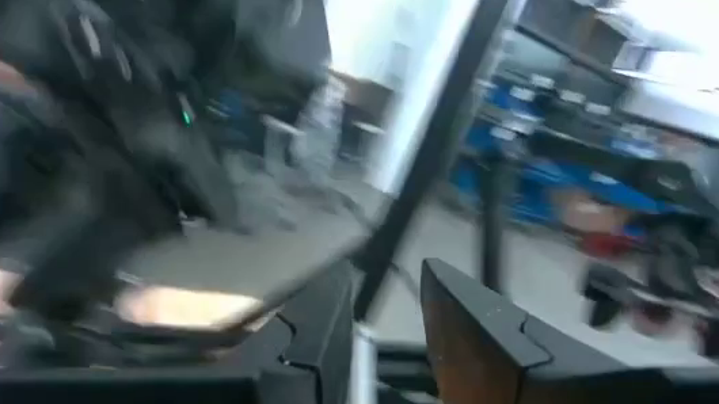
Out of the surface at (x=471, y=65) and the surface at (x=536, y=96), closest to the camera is the surface at (x=471, y=65).
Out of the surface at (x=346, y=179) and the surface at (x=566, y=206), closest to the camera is the surface at (x=346, y=179).
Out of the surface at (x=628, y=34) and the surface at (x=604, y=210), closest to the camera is the surface at (x=628, y=34).
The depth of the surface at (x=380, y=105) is 4.21 meters.
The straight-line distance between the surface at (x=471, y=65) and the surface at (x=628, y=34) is 4.81 meters.
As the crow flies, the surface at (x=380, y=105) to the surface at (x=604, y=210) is 2.94 meters.
